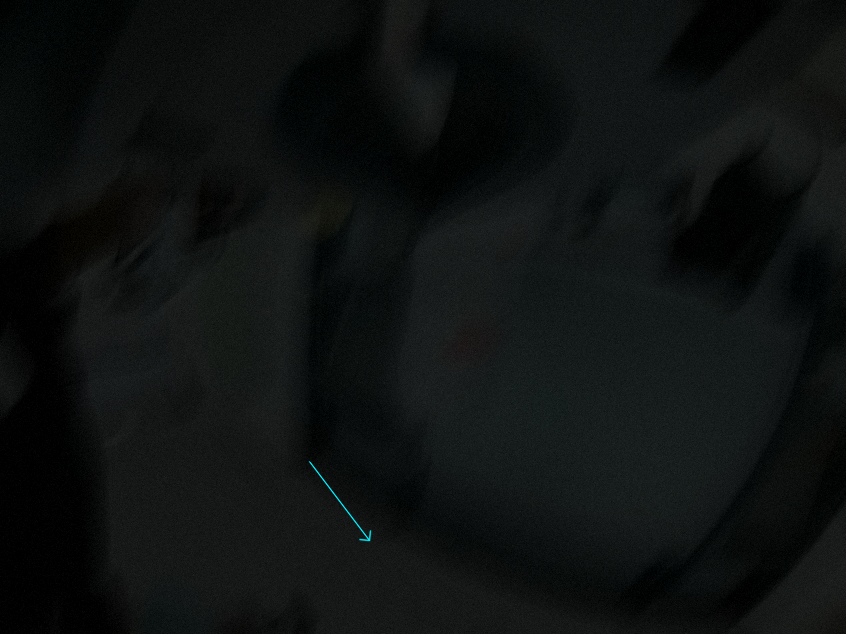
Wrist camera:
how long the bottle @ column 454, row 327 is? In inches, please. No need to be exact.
Lengthwise, the bottle @ column 454, row 327 comes in at around 19 inches.
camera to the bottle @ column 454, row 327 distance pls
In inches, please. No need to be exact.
Seen from the camera, the bottle @ column 454, row 327 lies at a depth of 20 inches.
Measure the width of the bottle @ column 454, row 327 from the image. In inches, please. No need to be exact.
The real width of the bottle @ column 454, row 327 is roughly 10 inches.
